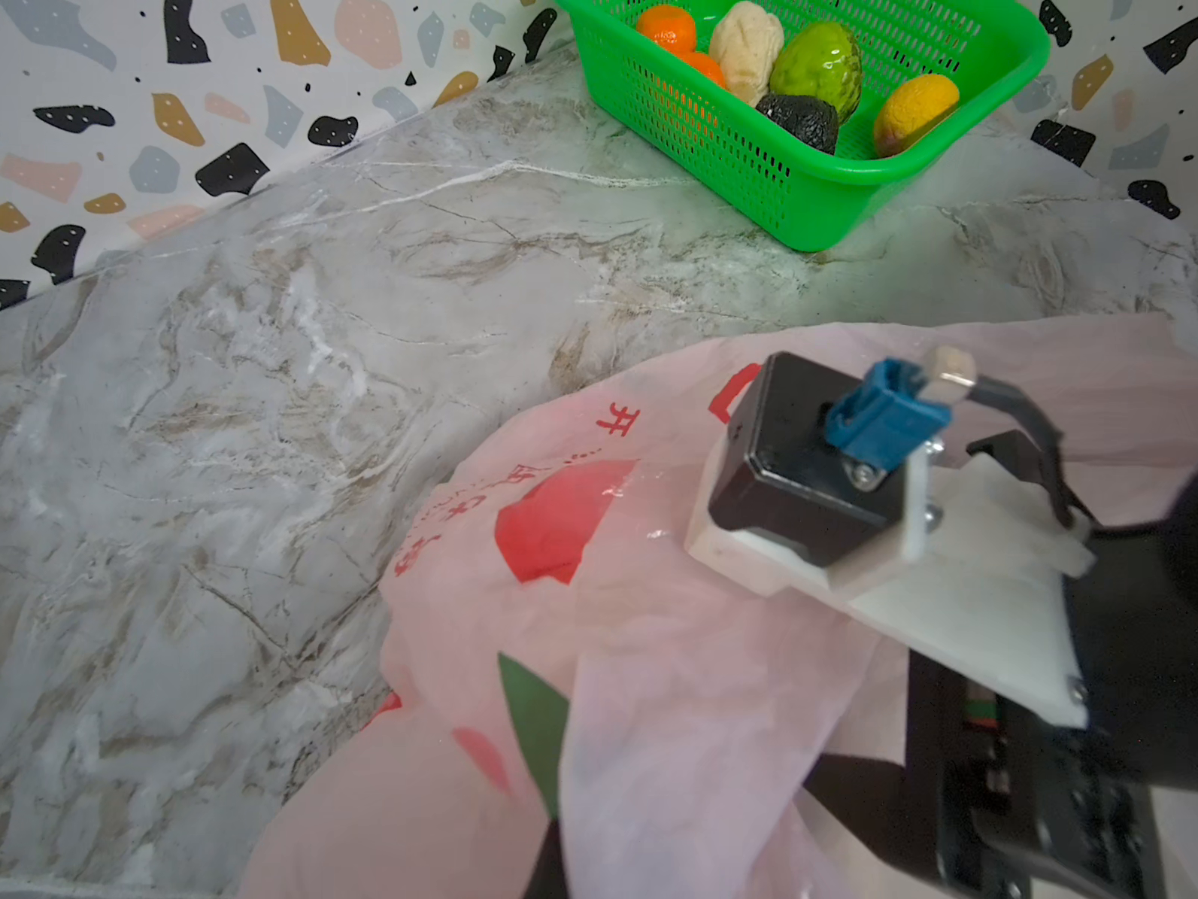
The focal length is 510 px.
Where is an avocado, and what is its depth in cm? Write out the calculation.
Pixel: (805, 117)
Endpoints: (768, 94), (838, 134)
Size in the image = √((838 - 768)² + (134 - 94)²) = 81 px
True size ≈ 6.5 cm
Depth = focal length × true size / size in the image = 510 × 6.5 / 81 = 40.9 cm
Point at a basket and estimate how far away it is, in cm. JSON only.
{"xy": [805, 192], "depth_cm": 36.7}
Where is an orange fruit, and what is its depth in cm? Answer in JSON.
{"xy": [680, 32], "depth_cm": 48.1}
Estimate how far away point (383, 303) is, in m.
0.405
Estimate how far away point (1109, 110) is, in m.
0.487
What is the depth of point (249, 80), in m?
0.433
